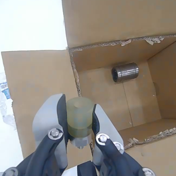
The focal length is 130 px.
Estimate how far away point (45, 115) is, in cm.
10.3
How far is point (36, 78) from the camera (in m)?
0.23
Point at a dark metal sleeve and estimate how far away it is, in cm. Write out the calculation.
Pixel: (124, 74)
Endpoints: (111, 76), (138, 69)
Span in the image = sqrt((138 - 111)^2 + (76 - 69)^2) = 28 px
Physical span ≈ 8.3 cm
Depth = focal length * physical span / span in the image = 130 * 8.3 / 28 = 38.5 cm
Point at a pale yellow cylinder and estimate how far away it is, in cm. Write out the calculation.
Pixel: (80, 121)
Endpoints: (77, 137), (80, 97)
Span in the image = sqrt((80 - 77)^2 + (137 - 97)^2) = 40 px
Physical span ≈ 3.7 cm
Depth = focal length * physical span / span in the image = 130 * 3.7 / 40 = 12.0 cm
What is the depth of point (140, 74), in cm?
45.4
